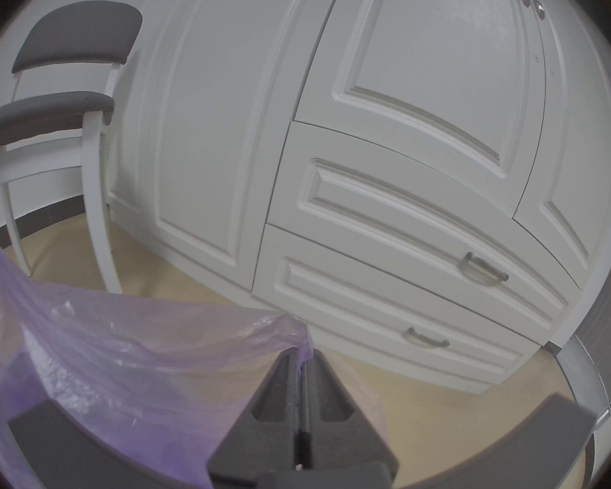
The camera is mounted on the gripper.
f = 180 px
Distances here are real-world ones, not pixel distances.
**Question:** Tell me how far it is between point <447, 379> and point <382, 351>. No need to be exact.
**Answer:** 0.24 metres

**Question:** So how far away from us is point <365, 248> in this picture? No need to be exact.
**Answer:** 0.30 metres

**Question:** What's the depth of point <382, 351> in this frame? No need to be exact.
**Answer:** 0.38 metres

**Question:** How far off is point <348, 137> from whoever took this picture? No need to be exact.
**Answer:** 0.25 metres

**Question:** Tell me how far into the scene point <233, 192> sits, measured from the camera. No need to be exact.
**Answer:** 0.34 metres

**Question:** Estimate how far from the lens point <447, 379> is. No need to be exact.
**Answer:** 0.35 metres

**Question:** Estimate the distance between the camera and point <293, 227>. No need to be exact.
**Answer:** 0.33 metres

